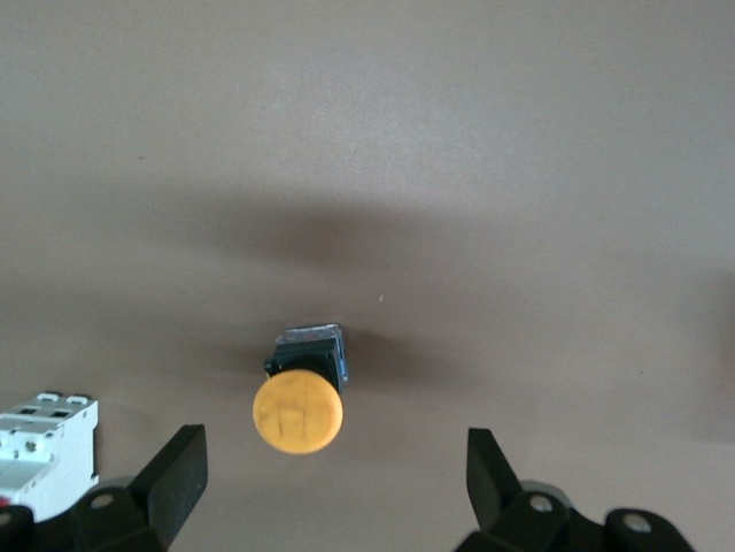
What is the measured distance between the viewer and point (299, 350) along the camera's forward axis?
23.4 cm

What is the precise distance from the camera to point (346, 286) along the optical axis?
0.259 meters

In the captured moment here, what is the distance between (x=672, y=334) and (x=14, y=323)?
395 mm

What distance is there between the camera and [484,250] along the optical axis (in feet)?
0.847

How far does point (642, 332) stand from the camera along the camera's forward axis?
0.271 meters

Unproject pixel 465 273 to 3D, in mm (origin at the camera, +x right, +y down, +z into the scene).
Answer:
(56, -3, 260)

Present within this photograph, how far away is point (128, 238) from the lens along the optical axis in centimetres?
25.0

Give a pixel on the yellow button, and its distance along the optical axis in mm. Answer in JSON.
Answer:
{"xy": [298, 409], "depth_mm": 190}

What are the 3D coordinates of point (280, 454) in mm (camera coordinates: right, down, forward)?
(-57, 111, 279)

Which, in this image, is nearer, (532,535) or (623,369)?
(532,535)

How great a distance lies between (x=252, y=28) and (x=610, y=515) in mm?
255

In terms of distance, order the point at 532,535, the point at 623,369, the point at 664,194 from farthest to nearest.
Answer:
the point at 623,369 > the point at 664,194 > the point at 532,535

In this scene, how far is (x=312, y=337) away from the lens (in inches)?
9.78

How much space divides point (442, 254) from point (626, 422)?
0.164 m

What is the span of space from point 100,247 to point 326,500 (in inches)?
8.16

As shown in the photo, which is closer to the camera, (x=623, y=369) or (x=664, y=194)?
(x=664, y=194)

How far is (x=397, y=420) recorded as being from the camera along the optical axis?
277mm

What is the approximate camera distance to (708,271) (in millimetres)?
265
